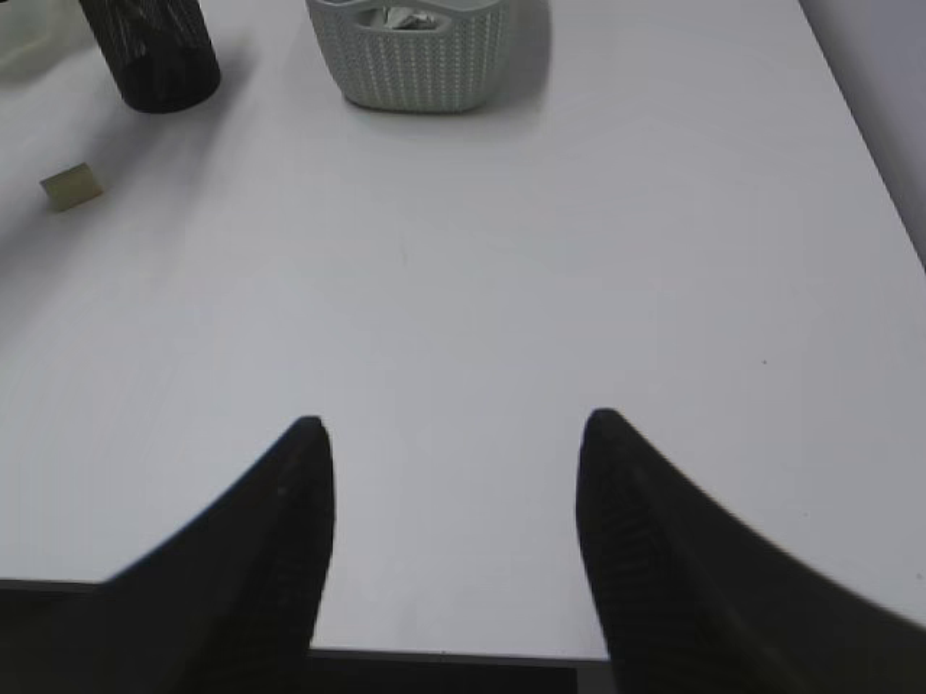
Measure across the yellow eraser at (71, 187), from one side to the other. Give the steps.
Physical size ≈ 2.3 cm
Edges: (64, 171), (79, 203)
Apparent size = sqrt((79 - 64)^2 + (203 - 171)^2) = 35 px
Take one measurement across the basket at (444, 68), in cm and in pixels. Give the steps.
Physical size ≈ 12.9 cm
Edges: (324, 56), (507, 56)
Apparent size = 507 - 324 = 183 px
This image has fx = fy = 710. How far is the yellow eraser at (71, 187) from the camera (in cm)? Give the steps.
Distance from the camera = focal length * physical size / apparent size = 710 * 2.3 / 35 = 46.7 cm
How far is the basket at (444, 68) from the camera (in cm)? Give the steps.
Distance from the camera = focal length * physical size / apparent size = 710 * 12.9 / 183 = 50.0 cm
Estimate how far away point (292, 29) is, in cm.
60.6
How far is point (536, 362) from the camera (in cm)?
38.9
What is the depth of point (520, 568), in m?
0.320
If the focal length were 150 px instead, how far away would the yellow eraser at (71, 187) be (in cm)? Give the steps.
Distance from the camera = focal length * physical size / apparent size = 150 * 2.3 / 35 = 9.9 cm
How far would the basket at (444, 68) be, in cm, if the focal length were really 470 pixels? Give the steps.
Distance from the camera = focal length * physical size / apparent size = 470 * 12.9 / 183 = 33.1 cm
